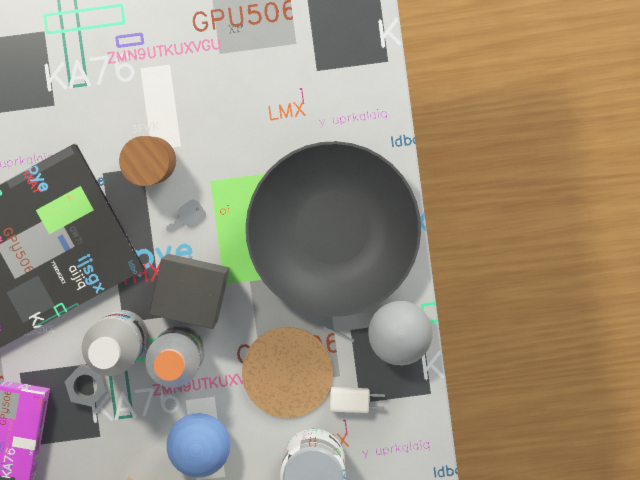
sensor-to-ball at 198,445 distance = 1.8 m.
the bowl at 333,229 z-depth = 1.9 m.
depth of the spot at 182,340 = 1.8 m.
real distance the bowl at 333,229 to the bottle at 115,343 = 0.3 m.
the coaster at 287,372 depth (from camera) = 1.9 m.
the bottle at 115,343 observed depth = 1.7 m.
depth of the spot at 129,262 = 1.9 m.
